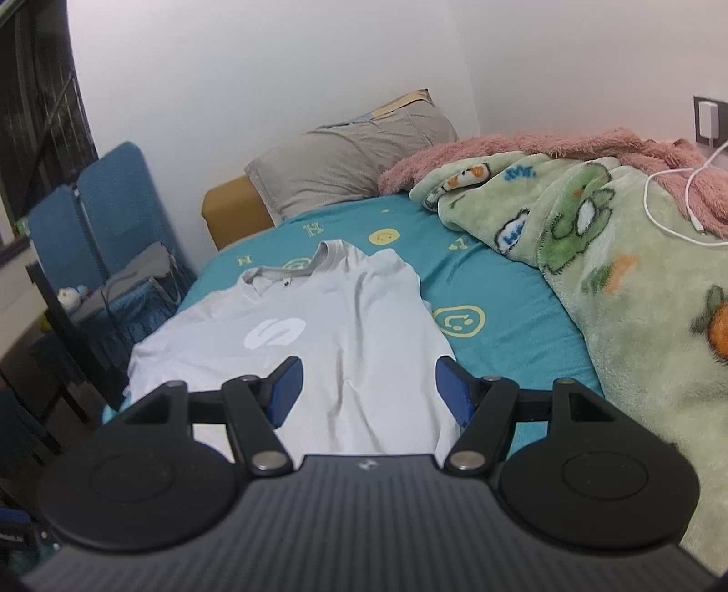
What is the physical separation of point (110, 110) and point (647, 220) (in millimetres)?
1628

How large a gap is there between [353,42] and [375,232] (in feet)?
2.62

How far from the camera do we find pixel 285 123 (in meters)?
1.10

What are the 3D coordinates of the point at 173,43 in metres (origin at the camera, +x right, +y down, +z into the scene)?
(-0.742, -0.901, 0.877)

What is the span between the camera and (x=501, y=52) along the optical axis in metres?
0.84

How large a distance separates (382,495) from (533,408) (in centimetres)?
5.6

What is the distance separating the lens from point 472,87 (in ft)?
3.67

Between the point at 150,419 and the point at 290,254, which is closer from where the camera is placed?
the point at 150,419

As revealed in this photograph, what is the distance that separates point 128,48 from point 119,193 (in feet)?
2.01

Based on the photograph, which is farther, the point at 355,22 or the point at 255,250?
the point at 355,22

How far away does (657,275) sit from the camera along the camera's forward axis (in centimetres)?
20.6

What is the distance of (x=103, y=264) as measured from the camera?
1.14 metres

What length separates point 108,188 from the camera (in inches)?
40.68

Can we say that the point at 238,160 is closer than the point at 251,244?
No

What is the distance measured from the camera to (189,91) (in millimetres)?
982

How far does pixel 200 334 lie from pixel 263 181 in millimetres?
644

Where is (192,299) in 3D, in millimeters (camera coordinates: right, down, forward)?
(-427, 42, 738)

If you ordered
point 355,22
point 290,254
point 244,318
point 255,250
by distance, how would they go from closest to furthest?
point 244,318 → point 290,254 → point 255,250 → point 355,22

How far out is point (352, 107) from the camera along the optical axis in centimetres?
111.4

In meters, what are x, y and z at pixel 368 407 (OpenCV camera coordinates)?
(-0.001, 0.124, 0.322)

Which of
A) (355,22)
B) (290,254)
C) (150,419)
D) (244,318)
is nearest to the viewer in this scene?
(150,419)

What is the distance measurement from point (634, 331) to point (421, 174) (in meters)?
0.68

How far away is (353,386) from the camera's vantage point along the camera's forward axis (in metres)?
0.35
